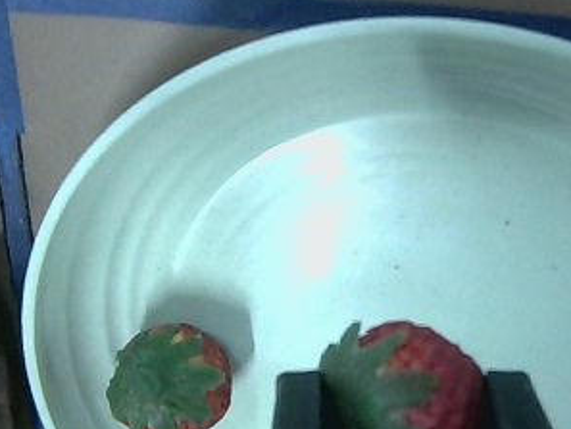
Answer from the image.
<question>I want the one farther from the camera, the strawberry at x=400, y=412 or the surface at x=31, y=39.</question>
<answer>the surface at x=31, y=39</answer>
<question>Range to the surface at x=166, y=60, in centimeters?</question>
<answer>21.1 cm</answer>
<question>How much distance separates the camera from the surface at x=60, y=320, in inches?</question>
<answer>9.0 in</answer>
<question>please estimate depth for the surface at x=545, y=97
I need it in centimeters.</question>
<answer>17.9 cm</answer>
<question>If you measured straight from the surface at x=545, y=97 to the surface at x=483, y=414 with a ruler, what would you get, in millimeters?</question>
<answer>68 mm</answer>
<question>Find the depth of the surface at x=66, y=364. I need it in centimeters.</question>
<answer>23.5 cm</answer>
